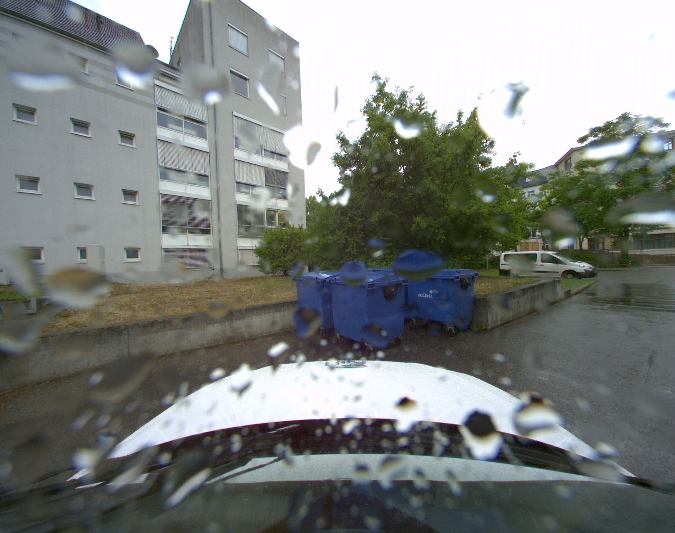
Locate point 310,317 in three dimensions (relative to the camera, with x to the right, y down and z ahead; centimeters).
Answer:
(-67, 110, 540)

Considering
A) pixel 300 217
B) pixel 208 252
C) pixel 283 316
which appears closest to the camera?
pixel 283 316

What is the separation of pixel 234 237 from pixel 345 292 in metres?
15.0

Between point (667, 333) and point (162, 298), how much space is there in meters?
11.8

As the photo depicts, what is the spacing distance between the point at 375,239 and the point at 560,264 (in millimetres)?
13013

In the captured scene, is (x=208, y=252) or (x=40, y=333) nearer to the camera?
(x=40, y=333)

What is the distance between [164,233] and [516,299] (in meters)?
17.0

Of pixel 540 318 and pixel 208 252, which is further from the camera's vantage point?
pixel 208 252

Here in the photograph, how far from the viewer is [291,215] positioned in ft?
67.5

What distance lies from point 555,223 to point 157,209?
37.0 meters

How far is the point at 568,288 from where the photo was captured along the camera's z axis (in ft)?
35.7

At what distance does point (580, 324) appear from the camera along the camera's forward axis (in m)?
5.51

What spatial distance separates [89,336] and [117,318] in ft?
3.45

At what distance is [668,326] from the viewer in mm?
5203

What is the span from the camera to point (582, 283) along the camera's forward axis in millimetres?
12169

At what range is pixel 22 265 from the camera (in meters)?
10.9

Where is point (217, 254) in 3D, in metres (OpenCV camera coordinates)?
(-8.16, -0.65, 16.51)

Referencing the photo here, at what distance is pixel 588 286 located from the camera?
39.1 ft

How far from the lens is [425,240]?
38.3 feet

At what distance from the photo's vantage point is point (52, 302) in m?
7.92

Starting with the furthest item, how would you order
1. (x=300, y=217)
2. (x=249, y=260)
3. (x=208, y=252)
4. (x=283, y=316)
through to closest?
(x=300, y=217) → (x=249, y=260) → (x=208, y=252) → (x=283, y=316)

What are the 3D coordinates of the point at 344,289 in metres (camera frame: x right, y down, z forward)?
(0.04, 0.44, 4.55)

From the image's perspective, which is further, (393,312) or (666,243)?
(666,243)
